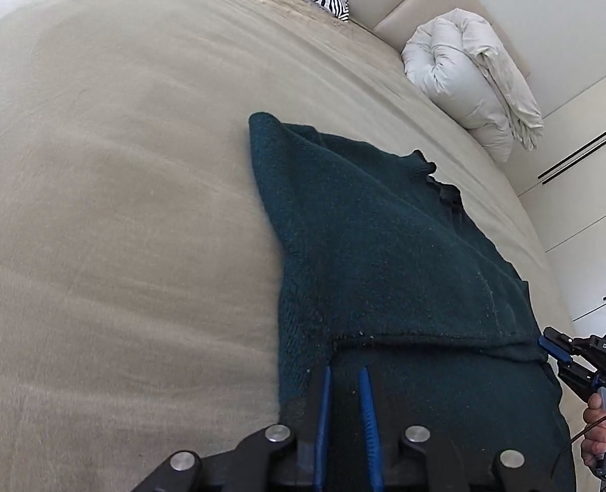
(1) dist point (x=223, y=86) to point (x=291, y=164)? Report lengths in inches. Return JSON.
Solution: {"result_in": 3.8}
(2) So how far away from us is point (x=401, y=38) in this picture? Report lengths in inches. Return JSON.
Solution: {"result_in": 51.6}
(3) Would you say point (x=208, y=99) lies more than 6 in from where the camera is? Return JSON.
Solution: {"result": true}
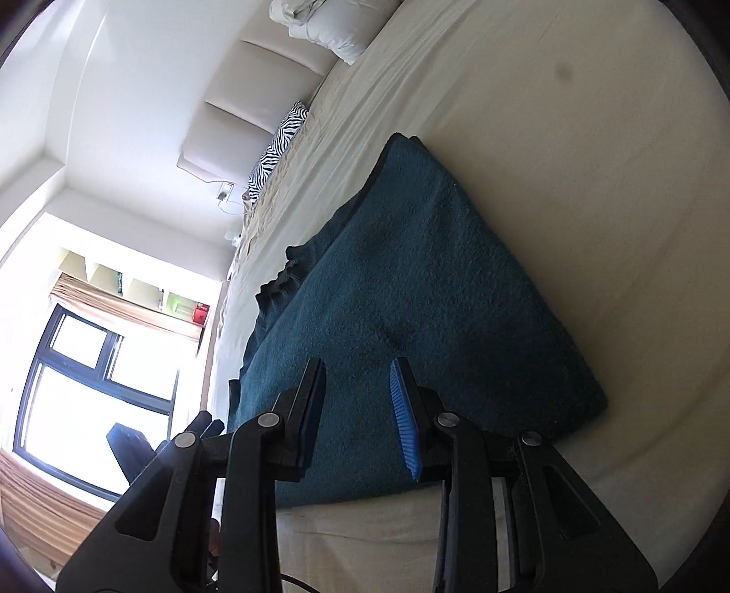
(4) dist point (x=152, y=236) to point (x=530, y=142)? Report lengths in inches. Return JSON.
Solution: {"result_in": 101.1}
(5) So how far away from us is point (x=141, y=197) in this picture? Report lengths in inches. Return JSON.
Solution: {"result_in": 68.7}
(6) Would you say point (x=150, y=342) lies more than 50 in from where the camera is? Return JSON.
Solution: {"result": true}
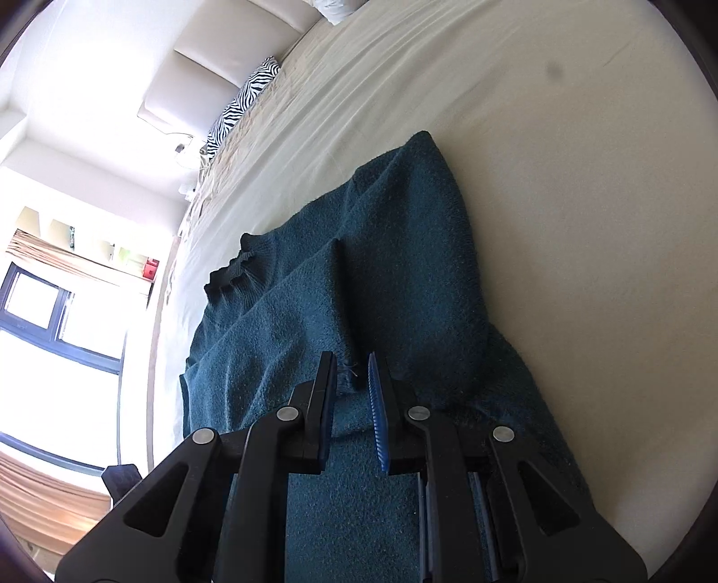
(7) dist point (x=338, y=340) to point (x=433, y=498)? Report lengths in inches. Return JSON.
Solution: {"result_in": 4.5}
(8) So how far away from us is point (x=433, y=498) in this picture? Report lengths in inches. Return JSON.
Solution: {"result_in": 1.7}
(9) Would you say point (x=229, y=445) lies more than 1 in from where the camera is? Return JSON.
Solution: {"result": true}
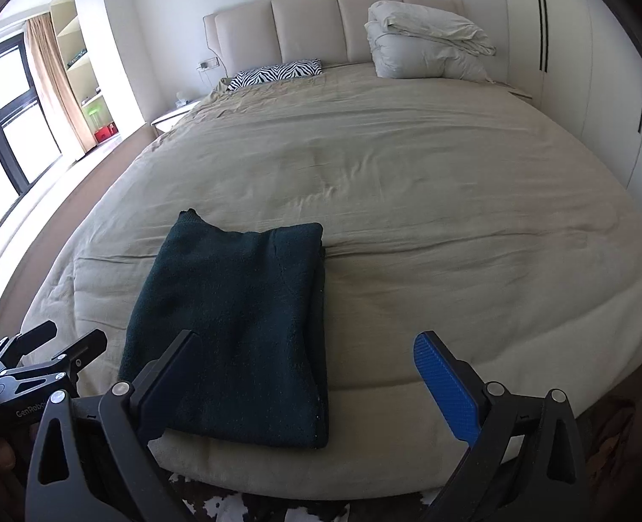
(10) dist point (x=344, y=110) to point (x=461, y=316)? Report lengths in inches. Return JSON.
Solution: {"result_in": 27.9}
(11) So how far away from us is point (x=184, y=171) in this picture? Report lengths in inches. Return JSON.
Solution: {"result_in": 23.5}
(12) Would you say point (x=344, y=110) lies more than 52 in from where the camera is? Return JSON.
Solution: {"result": false}
